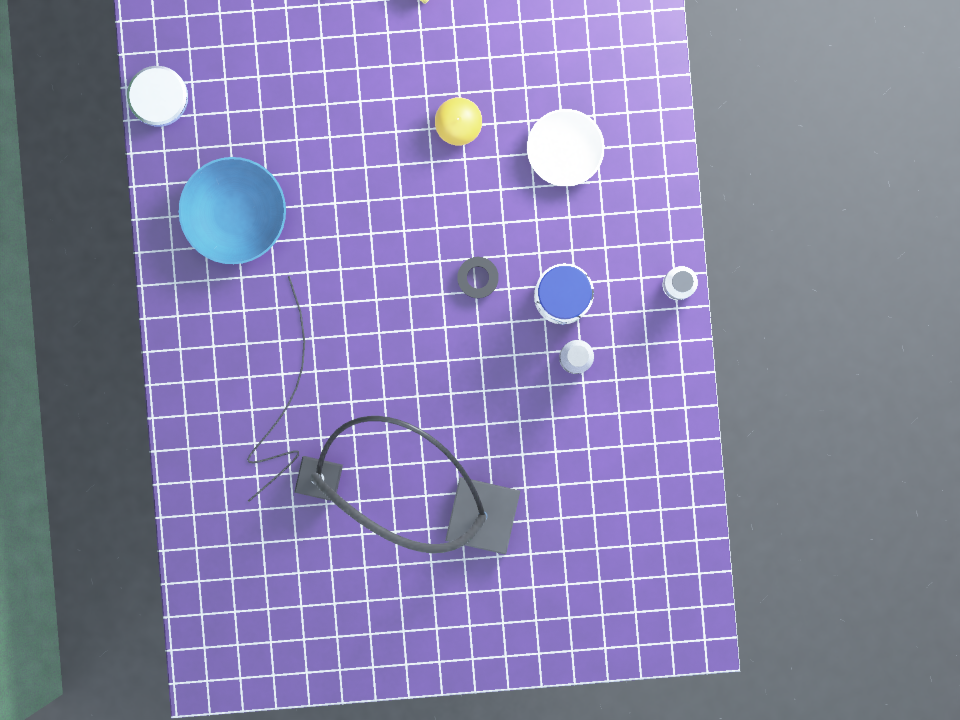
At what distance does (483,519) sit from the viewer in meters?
4.476

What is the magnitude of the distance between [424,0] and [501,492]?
711mm

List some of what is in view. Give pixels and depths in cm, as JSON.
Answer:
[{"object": "can", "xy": [157, 96], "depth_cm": 450.8}, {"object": "bottle", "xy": [576, 356], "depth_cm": 440.6}]

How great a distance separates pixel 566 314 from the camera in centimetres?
439.3

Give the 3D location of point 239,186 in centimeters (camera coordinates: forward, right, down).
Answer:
(453.6, -34.6, -25.0)

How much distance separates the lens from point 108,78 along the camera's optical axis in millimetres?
5288

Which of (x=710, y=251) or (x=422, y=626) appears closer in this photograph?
(x=422, y=626)

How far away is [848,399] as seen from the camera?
527.8cm

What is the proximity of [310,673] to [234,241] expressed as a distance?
630 mm

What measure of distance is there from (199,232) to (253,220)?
80mm

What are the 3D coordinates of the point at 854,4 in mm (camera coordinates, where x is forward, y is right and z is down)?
(5290, 628, -596)

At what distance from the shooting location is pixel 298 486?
448.2 centimetres

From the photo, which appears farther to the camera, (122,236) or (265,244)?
(122,236)

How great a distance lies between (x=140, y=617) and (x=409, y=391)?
954mm

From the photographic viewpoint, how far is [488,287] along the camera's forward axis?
451.9 cm

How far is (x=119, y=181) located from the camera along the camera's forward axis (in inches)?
208.09

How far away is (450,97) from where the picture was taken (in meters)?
4.543
